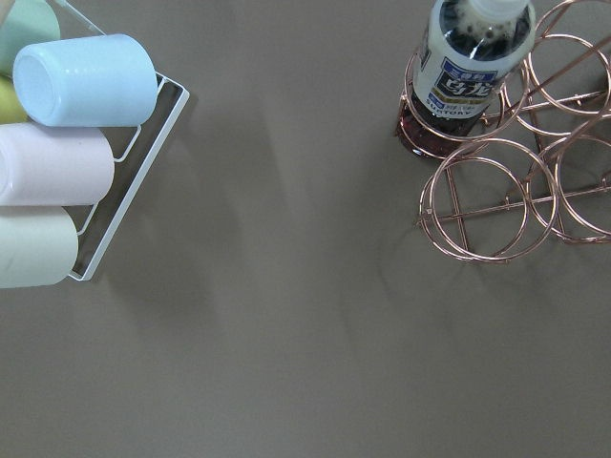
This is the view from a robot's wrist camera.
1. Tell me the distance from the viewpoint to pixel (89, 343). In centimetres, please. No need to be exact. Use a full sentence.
The distance from the camera to pixel (89, 343) is 46cm.
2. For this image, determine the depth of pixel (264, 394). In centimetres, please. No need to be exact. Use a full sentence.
Measured from the camera, pixel (264, 394) is 44cm away.
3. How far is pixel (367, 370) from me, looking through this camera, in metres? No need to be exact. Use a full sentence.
Pixel (367, 370) lies at roughly 0.43m from the camera.
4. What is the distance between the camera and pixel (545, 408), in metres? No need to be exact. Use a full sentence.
From the lens, pixel (545, 408) is about 0.40m away.
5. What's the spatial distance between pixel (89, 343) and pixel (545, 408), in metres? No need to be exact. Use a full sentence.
Going straight from pixel (89, 343) to pixel (545, 408) covers 0.45m.
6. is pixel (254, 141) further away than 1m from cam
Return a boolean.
false
